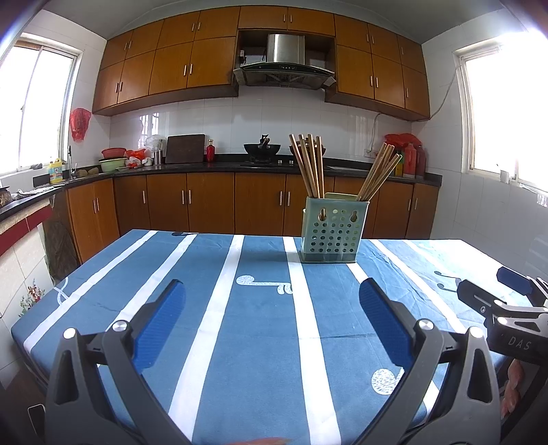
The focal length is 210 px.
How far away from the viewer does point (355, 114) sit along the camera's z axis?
1.851 metres

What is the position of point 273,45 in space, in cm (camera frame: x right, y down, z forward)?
(-0.1, -156.5, 135.1)

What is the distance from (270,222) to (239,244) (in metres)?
1.090

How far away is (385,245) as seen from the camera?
0.532 m

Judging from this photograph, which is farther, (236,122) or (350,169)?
(350,169)

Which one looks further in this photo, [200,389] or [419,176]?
[419,176]

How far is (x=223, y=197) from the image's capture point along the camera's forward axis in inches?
59.39

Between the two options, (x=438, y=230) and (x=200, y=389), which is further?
(x=438, y=230)

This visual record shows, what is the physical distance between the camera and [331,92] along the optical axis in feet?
5.297

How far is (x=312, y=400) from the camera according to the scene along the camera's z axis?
0.148 meters

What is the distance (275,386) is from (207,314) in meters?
0.142

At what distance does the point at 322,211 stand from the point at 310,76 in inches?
64.02

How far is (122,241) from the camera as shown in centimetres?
45.2

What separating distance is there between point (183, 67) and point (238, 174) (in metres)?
1.139

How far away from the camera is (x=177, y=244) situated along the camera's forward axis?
478 mm

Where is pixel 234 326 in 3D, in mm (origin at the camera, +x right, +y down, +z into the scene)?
(-51, 134, 249)

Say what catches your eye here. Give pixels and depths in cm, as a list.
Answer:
- wok (262, 148): 153.6 cm
- pale green perforated utensil holder (331, 232): 41.2 cm
- dark kitchen counter (219, 164): 160.0 cm
- table (260, 335): 23.7 cm

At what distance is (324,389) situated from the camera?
161mm
